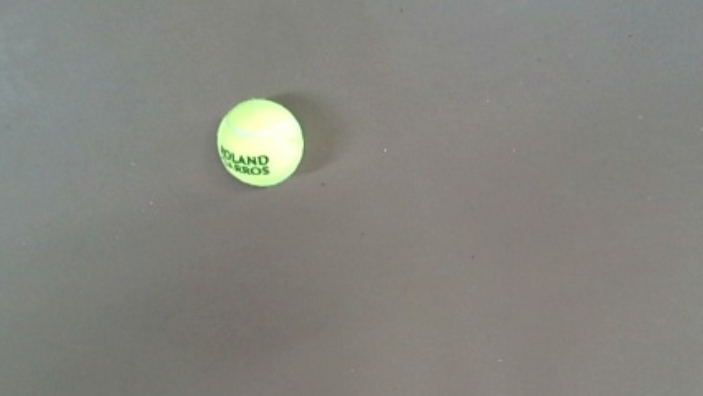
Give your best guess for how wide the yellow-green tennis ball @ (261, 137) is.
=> around 0.064m
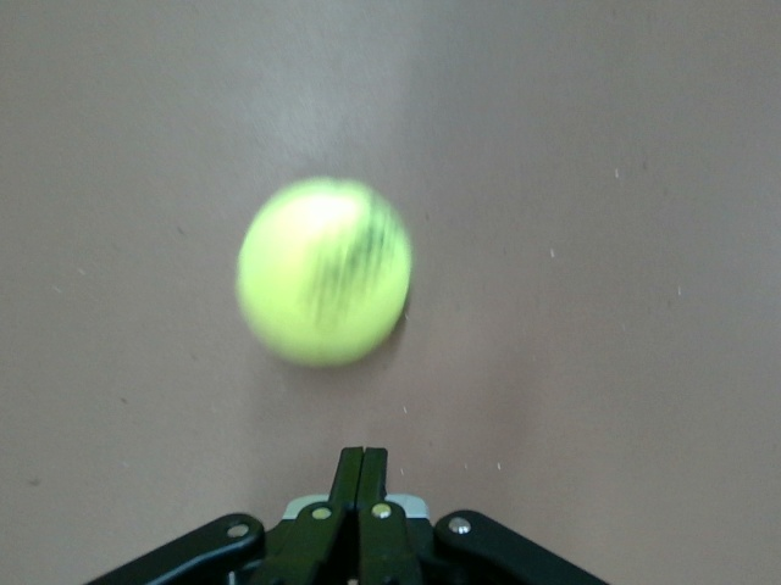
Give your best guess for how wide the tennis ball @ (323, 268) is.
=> around 0.080m
